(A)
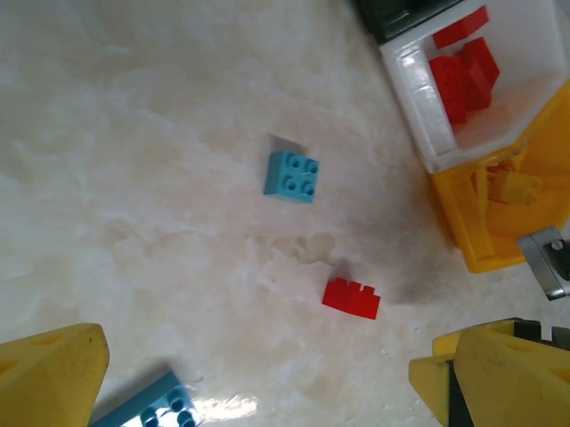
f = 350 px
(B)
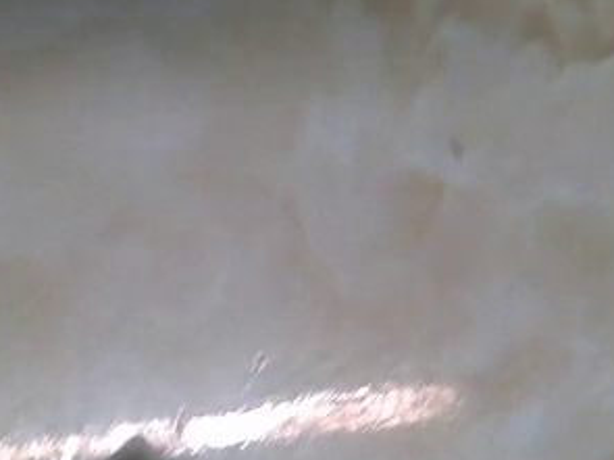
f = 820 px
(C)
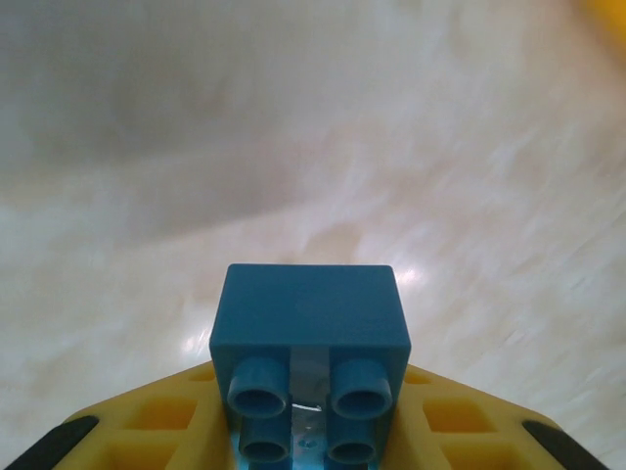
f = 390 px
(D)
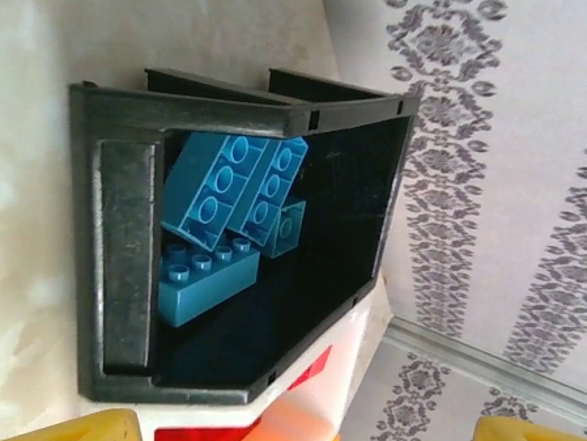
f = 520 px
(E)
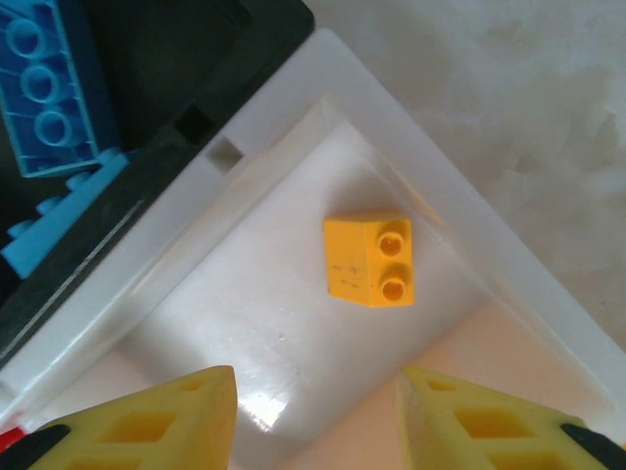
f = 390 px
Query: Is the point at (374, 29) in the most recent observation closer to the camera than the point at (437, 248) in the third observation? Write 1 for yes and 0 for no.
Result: 1
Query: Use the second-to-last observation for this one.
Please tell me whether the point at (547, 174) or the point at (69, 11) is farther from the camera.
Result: the point at (547, 174)
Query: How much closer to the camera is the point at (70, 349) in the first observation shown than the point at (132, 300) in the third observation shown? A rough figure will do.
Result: 3 inches
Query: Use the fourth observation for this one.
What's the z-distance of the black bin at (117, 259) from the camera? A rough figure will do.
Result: 7 inches
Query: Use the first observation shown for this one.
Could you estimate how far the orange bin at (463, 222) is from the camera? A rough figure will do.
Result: 13 inches
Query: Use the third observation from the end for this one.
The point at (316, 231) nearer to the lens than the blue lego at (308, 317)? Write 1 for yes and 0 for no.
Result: 0
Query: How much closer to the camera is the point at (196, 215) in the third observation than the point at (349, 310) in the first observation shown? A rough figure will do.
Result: 4 inches
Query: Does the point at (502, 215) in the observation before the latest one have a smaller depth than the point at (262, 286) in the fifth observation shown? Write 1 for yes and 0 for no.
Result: 0
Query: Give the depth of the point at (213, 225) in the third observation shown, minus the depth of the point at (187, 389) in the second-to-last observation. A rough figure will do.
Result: -2 inches
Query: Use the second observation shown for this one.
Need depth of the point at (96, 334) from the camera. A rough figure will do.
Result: 6 inches
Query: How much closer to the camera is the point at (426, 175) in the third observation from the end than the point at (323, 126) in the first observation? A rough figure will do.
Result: 5 inches
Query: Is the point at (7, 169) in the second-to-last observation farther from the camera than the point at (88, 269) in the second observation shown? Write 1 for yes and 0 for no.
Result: 1
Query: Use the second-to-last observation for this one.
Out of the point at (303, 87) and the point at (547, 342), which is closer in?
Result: the point at (303, 87)
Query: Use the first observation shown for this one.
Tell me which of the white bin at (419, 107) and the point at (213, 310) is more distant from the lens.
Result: the white bin at (419, 107)
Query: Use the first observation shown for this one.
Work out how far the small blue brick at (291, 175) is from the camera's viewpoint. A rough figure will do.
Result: 10 inches
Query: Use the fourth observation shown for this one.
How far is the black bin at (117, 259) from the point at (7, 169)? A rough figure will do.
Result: 2 inches
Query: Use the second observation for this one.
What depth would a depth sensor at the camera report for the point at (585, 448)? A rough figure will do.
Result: 8 inches
